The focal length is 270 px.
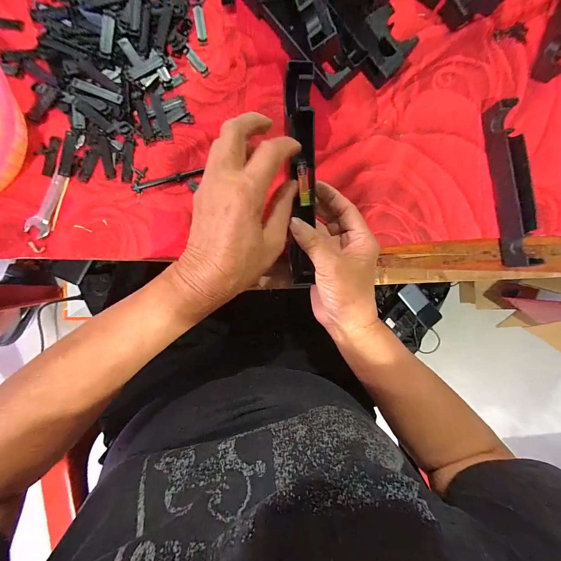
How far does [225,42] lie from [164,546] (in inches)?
17.70

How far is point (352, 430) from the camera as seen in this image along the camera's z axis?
23.0cm

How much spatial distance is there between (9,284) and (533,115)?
1088 mm

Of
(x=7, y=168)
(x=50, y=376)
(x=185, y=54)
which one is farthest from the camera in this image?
(x=185, y=54)

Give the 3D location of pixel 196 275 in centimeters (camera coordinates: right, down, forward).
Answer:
(-6.4, -0.4, 20.8)

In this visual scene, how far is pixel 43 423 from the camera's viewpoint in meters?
0.182

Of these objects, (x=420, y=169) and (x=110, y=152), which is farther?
(x=420, y=169)

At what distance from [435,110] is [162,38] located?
0.323 m

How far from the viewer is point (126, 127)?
0.288 metres

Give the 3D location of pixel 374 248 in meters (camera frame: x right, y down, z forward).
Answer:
(0.090, -0.031, 0.258)

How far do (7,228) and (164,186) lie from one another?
0.159m

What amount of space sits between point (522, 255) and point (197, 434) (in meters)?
0.406

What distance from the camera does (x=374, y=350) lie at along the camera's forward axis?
0.841 ft

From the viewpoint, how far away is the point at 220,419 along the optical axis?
0.258 metres

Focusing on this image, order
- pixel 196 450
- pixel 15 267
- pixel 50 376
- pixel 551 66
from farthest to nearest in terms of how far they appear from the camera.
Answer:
pixel 15 267, pixel 551 66, pixel 196 450, pixel 50 376

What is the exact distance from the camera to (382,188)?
0.326 meters

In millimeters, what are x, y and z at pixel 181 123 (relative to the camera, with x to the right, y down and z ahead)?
(-109, -173, 299)

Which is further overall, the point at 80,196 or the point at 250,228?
the point at 80,196

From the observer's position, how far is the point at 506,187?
0.323 meters

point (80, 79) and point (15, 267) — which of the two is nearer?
point (80, 79)

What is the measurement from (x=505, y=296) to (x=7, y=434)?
0.908 metres

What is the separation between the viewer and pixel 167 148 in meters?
0.296

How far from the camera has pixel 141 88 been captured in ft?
0.938
